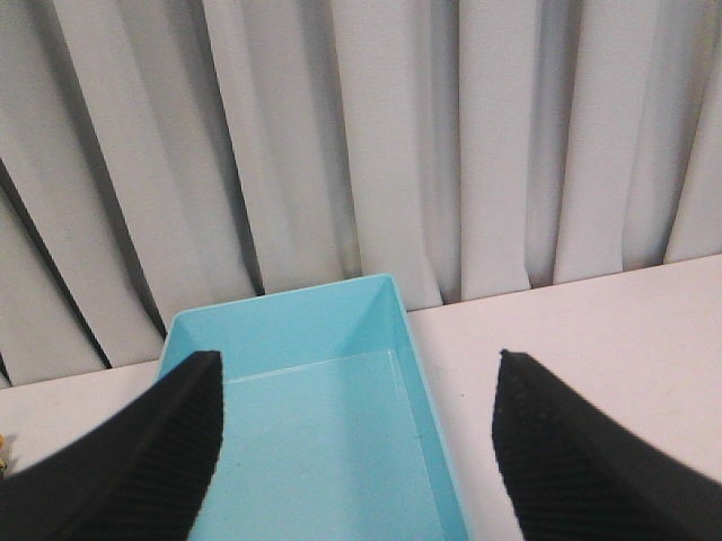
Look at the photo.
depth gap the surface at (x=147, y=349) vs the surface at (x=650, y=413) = 15.5 cm
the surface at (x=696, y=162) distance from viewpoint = 64.9 cm
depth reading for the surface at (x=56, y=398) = 65.9 cm
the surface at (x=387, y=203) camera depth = 61.4 cm
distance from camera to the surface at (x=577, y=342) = 61.6 cm
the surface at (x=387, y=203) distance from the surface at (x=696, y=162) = 36.4 cm
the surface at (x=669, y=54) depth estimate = 57.2 cm
